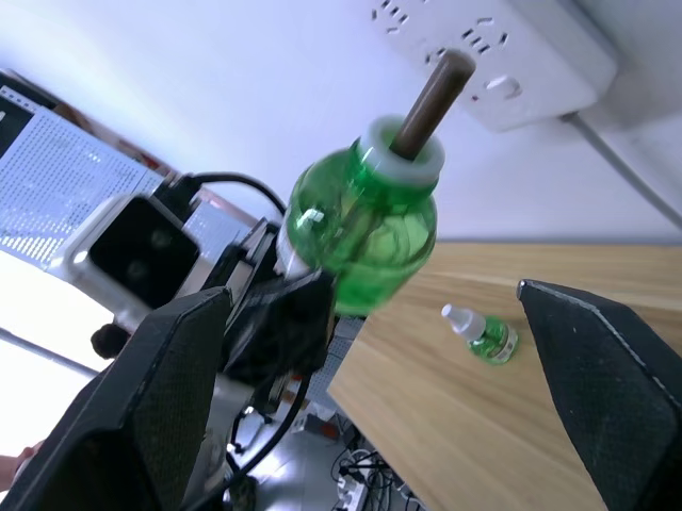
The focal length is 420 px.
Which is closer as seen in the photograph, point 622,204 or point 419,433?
point 622,204

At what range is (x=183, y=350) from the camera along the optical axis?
75 millimetres

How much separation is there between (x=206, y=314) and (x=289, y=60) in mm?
339

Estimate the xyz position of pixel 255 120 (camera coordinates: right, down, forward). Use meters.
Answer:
(-0.115, -0.178, 0.553)

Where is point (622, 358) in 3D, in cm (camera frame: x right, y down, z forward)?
(4.6, 1.7, 6.7)

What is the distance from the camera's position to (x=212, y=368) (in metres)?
0.093

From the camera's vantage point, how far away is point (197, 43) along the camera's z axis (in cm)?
42.6

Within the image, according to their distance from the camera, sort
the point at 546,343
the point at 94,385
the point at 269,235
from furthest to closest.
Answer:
the point at 269,235 > the point at 546,343 > the point at 94,385

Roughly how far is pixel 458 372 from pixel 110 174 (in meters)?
1.159

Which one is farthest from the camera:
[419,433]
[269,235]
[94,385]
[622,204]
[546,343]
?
[419,433]

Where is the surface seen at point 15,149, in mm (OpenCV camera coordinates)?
(-868, -281, 1094)

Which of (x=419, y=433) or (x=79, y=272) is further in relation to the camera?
(x=419, y=433)

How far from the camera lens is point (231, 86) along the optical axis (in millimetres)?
485

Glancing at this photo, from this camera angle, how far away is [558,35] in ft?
0.606

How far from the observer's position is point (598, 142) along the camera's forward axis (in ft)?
0.844

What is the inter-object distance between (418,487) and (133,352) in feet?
1.375

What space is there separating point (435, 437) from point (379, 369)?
0.528 ft

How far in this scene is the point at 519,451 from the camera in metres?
0.340

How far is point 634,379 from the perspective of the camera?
6.4 centimetres

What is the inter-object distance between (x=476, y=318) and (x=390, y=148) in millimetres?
312

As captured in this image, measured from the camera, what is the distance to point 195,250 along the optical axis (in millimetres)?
194

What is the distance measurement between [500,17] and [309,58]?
0.657ft

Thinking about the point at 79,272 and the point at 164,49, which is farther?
the point at 164,49
